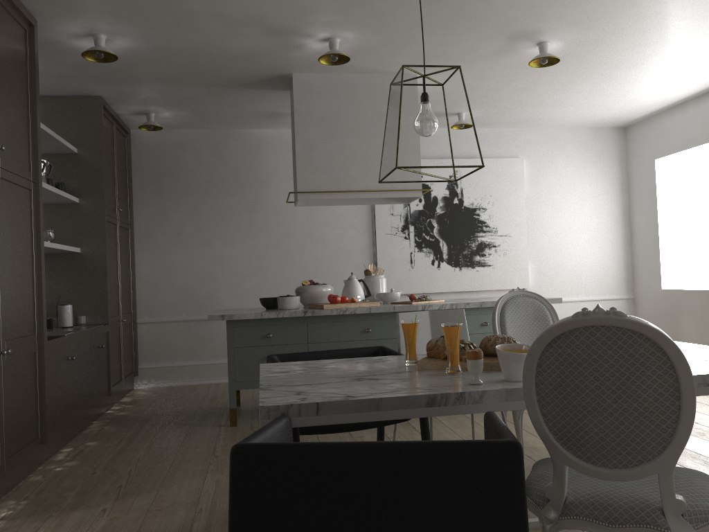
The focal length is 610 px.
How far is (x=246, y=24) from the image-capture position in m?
3.48

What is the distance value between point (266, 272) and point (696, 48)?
388 cm

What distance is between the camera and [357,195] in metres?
4.36

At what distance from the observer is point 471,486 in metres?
1.14

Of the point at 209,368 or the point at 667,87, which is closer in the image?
the point at 667,87

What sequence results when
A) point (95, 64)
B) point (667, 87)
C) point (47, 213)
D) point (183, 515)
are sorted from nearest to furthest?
point (183, 515) < point (95, 64) < point (47, 213) < point (667, 87)

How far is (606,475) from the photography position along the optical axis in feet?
4.56

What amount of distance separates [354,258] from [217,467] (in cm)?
317

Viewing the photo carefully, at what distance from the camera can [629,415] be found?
1.35 meters

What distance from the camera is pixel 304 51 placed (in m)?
3.92

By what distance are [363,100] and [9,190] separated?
239cm

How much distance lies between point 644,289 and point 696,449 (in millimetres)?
3482

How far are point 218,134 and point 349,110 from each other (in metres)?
1.90

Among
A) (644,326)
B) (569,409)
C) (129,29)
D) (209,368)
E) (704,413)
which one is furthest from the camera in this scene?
(209,368)

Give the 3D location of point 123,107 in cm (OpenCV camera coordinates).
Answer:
(-187, -128, 497)

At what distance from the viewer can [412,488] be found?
115cm

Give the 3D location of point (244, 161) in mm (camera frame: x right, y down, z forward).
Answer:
(-1047, -988, 5821)

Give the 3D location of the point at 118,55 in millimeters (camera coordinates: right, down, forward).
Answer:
(-1477, -1321, 3848)

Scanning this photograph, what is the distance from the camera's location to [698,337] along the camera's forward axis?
5463mm

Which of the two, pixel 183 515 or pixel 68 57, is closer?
pixel 183 515

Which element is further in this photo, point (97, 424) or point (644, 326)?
point (97, 424)

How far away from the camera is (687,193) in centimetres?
612

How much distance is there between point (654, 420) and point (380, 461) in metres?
0.63
